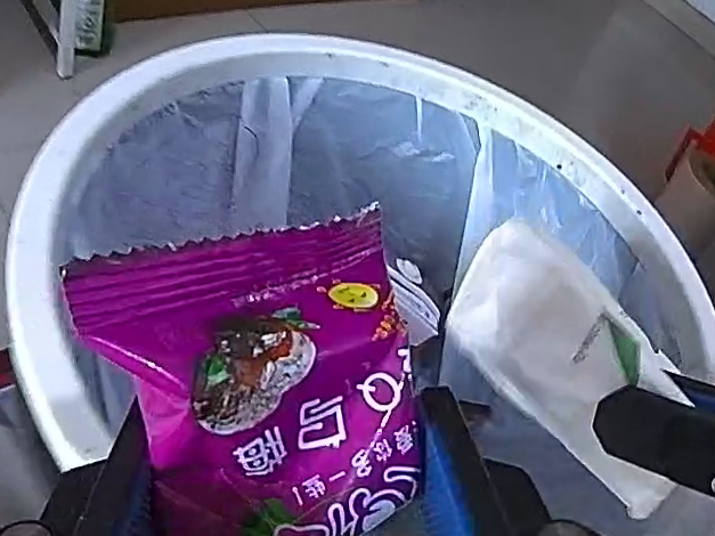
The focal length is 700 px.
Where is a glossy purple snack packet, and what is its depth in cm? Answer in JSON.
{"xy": [275, 396], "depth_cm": 9.7}
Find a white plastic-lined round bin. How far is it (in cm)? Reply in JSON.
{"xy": [58, 202], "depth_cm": 19.3}
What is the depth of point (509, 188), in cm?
30.5
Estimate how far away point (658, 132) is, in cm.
152.2
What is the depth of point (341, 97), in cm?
30.3
